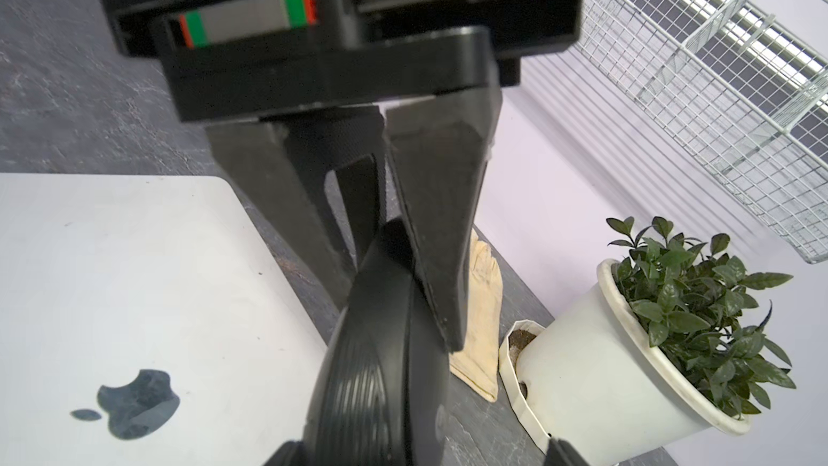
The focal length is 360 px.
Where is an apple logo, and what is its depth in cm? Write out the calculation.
Pixel: (139, 405)
Edge pixels: (131, 382), (151, 432)
Size in pixels = sqrt((151 - 131)^2 + (432 - 382)^2) = 54 px
Physical size: about 2.5 cm
Distance = focal length * physical size / size in pixels = 360 * 2.5 / 54 = 16.7 cm
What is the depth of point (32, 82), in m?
0.261
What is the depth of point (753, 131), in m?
0.410
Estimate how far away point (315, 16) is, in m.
0.064
